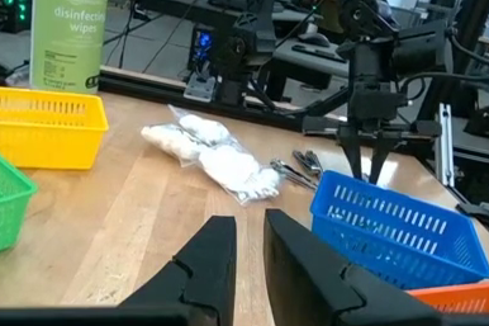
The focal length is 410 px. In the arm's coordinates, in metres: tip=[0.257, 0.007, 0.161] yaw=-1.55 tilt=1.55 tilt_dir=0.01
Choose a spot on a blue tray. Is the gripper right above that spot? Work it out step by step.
Blue tray: at (432, 235)
Spot straight below the gripper: below the picture
Gap right in the picture: about 0.255 m
Gap up in the picture: about 0.276 m
Picture right, in the arm's axes = (cos(yaw), sin(yaw)) = (cos(-1.55), sin(-1.55)) = (0.021, -1.000)
Picture up, in the arm's axes = (-sin(yaw), cos(yaw)) = (1.000, 0.021)
Move = gap right * picture right + gap up * picture up = 0.255 * (0.021, -1.000) + 0.276 * (1.000, 0.021) = (0.281, -0.249) m
Target = tip + move = (0.257, 0.007) + (0.281, -0.249) = (0.538, -0.242) m
Distance to move = sqrt(0.281^2 + (-0.249)^2) = 0.375 m
Lined up (within 0.02 m)? 0.375 >= 0.02, so no
